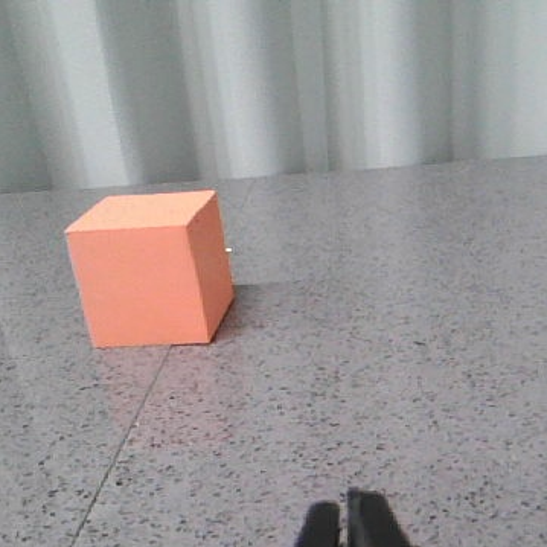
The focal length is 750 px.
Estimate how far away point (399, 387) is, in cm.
32.5
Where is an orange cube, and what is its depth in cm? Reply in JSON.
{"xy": [151, 268], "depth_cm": 36.3}
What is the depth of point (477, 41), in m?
0.67
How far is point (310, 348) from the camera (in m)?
0.37
